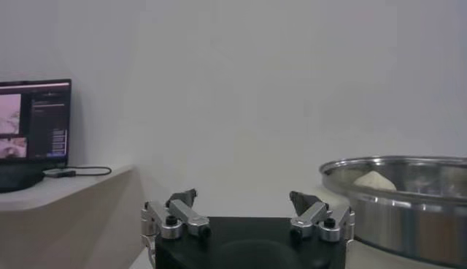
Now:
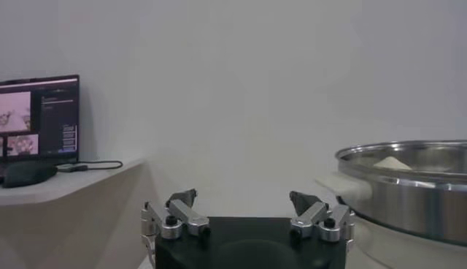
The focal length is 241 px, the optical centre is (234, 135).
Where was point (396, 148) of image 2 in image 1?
[378, 162]
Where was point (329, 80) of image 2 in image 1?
[319, 93]
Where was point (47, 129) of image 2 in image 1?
[36, 132]
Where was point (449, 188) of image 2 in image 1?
[424, 209]
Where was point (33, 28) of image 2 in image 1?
[26, 30]
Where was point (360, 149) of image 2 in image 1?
[344, 163]
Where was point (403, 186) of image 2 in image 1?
[380, 205]
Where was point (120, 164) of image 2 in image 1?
[109, 171]
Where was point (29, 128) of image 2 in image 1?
[17, 131]
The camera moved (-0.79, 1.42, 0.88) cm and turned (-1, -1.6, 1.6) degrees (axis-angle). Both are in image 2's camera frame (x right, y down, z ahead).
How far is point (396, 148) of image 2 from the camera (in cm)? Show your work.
In image 1: (378, 162)
Lens distortion: small
With the camera's turn undone = (378, 162) rotated by (1, 1.6, -1.6) degrees = (388, 154)
Shift in x = 388 − 396 = -8 px, too small to triangulate
Depth by eye ≈ 46.2 cm
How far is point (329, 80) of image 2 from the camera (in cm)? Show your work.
In image 1: (319, 93)
Lens distortion: small
With the camera's turn undone = (319, 93) rotated by (1, 1.6, -1.6) degrees = (326, 86)
Shift in y = 86 − 80 = 6 px, too small to triangulate
Depth by eye ≈ 64.3 cm
